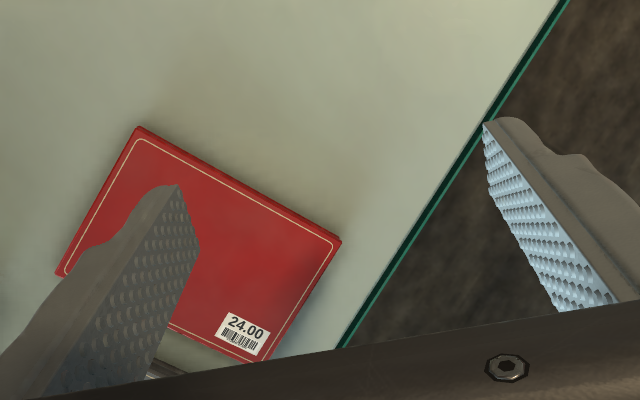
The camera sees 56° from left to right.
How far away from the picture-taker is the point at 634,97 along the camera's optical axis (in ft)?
4.568

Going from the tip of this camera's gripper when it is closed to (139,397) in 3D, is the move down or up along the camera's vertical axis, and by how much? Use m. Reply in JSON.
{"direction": "down", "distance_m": 0.028}

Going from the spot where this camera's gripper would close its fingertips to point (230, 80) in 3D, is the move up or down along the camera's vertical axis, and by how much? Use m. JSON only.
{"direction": "up", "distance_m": 0.066}

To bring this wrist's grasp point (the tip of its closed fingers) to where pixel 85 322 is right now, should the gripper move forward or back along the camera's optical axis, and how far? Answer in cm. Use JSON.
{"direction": "back", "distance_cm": 6.6}

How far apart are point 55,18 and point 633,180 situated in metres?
1.427

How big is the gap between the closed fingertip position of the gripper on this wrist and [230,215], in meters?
0.184

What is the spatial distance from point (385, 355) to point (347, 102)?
0.996 ft

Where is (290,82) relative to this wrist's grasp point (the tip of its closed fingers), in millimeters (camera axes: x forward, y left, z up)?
(172, 22, 66)

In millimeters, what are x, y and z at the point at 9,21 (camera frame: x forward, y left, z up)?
(327, 168, 96)

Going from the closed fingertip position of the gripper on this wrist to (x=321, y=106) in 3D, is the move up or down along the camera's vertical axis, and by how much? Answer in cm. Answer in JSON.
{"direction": "up", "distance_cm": 5.3}

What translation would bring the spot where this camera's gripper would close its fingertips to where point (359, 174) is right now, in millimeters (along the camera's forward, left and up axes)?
(193, -20, 13)

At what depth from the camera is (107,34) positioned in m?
0.336

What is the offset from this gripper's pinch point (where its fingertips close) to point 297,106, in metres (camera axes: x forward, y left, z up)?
(0.176, 0.018, 0.053)

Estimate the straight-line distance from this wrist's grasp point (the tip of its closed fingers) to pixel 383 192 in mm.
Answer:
201

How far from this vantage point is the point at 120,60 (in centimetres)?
34.1

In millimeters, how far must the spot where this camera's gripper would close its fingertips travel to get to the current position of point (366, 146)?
193

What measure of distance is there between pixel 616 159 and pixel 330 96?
126.5 cm

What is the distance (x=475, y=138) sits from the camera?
0.386 meters

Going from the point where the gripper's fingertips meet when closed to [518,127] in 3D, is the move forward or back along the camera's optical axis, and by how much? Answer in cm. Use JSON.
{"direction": "back", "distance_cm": 2.2}

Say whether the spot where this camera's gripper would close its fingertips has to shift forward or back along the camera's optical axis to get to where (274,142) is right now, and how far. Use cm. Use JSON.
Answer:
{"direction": "forward", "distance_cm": 18.0}
